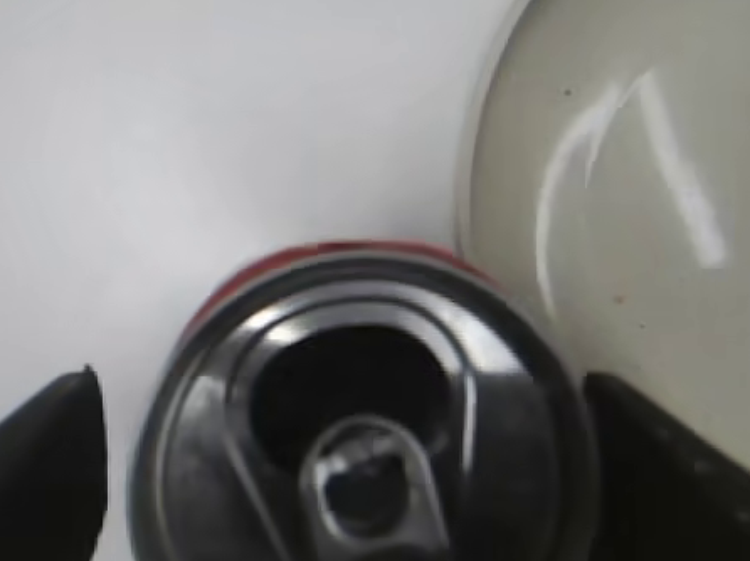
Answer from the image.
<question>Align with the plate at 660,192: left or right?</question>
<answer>right</answer>
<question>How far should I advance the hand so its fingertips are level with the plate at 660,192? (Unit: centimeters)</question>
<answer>11.3 centimetres</answer>
